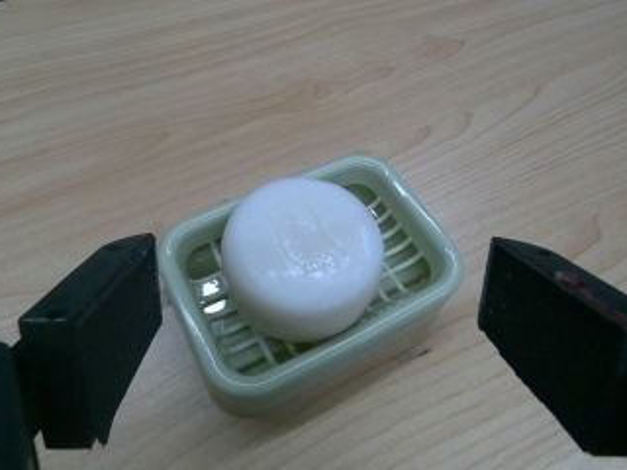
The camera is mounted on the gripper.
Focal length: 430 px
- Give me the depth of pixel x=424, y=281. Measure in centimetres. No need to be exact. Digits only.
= 20
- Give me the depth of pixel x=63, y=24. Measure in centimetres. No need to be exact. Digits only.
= 29
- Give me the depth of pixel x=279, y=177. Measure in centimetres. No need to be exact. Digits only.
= 24
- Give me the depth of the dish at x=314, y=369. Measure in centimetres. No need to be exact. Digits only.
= 16
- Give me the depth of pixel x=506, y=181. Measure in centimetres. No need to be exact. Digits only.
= 26
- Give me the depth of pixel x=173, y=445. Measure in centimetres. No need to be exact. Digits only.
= 17
